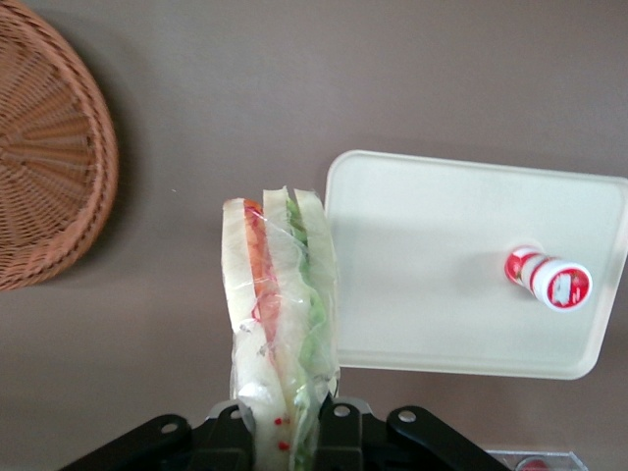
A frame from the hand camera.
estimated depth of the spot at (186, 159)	0.422 m
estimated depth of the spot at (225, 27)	0.396 m
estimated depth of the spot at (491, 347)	0.496 m
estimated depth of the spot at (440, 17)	0.404 m
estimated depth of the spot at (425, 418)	0.109 m
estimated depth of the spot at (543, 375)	0.508 m
